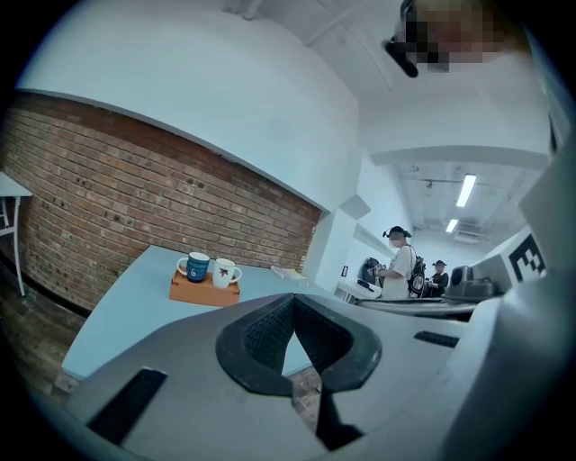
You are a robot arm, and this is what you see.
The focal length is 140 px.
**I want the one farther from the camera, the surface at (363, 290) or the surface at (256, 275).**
the surface at (363, 290)

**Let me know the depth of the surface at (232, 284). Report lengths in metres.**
0.488 m

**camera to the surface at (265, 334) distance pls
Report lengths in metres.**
0.067 m

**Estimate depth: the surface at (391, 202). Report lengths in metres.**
2.270 m

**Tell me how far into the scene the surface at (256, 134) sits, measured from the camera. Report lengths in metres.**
0.738 m

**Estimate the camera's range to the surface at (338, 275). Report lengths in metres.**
1.376 m

